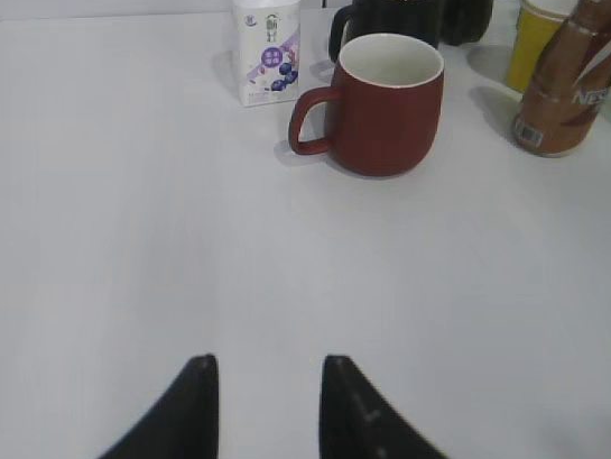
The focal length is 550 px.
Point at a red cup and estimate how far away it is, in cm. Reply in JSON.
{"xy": [383, 94], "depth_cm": 38.9}
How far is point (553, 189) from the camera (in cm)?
43.2
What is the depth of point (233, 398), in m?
0.32
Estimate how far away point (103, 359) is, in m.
0.34
